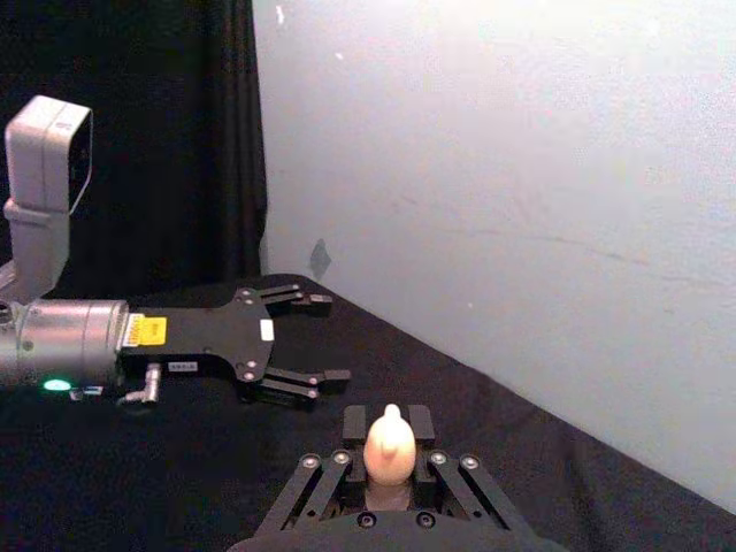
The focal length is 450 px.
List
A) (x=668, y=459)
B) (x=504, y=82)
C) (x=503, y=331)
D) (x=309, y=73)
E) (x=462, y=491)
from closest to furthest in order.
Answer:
(x=462, y=491), (x=668, y=459), (x=504, y=82), (x=503, y=331), (x=309, y=73)

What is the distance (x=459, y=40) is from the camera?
1.614ft

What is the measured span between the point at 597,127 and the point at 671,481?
30.8 cm

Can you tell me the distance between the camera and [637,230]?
0.382m

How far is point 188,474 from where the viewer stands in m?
0.365

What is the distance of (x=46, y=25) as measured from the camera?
0.712m

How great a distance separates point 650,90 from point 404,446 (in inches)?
14.52

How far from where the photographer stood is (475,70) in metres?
0.482

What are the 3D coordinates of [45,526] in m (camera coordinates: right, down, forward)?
(-0.221, 0.173, 0.311)

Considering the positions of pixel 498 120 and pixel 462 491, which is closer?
pixel 462 491

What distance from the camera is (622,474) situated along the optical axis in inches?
15.04

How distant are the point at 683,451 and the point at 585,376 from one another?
0.313ft

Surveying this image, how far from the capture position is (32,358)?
0.862 ft

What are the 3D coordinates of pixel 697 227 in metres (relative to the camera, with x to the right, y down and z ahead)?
(0.257, -0.038, 0.347)

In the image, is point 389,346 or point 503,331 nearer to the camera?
point 503,331

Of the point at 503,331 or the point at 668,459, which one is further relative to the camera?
the point at 503,331

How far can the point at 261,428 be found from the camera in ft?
1.393

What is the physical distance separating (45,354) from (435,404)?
0.344m

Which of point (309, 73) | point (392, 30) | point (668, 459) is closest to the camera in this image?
point (668, 459)

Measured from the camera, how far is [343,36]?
0.645 metres

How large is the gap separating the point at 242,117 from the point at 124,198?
0.867 feet

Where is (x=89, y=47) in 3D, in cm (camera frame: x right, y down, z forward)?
(-46.0, -38.1, 74.7)

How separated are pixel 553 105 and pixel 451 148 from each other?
130 mm
